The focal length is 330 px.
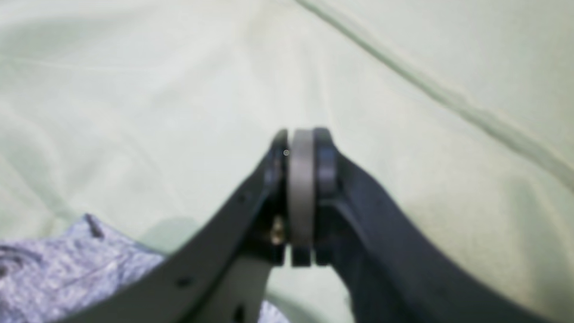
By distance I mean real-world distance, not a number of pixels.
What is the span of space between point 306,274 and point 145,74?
186mm

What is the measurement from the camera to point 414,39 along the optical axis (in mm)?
252

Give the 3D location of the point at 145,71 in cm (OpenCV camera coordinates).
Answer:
(-10.6, -6.7, 25.4)

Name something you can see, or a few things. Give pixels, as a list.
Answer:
- shirt (45,278)

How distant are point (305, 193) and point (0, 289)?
181mm

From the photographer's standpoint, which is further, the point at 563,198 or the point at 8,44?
the point at 8,44

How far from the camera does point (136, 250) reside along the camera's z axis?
0.627 ft

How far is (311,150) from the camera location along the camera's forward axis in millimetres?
94

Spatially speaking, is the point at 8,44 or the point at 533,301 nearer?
the point at 533,301

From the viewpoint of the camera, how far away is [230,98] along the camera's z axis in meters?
0.240

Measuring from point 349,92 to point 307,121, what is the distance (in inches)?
1.54

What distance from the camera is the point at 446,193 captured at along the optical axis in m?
0.200

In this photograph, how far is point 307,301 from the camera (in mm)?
181

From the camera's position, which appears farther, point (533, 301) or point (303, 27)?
point (303, 27)

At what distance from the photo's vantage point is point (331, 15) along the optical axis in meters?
0.266

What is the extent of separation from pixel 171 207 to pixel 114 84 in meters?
0.110

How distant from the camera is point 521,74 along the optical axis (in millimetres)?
234

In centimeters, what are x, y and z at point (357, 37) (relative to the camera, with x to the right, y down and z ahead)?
(5.5, -9.7, 25.5)
